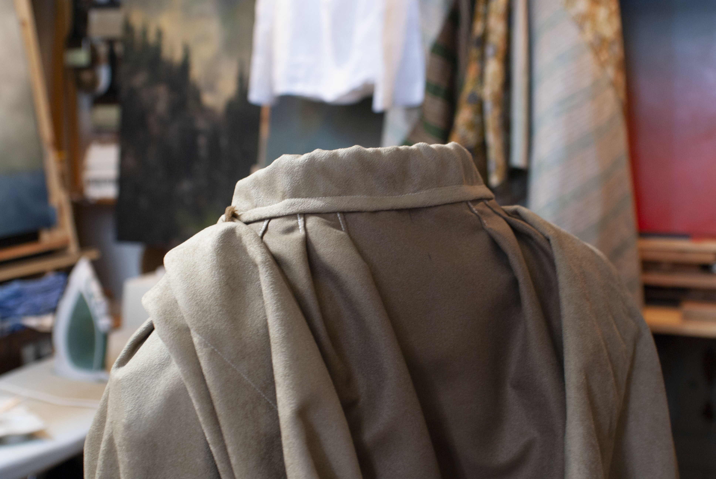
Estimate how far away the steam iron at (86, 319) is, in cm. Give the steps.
Edges: (87, 259), (78, 379)
Physical size parallel to the image plane: about 28.2 cm
Size in pixels = sqrt((87 - 78)^2 + (379 - 259)^2) = 120 px
Focal length: about 1040 px
Distance from the camera = focal length * physical size / size in pixels = 1040 * 28.2 / 120 = 244.4 cm
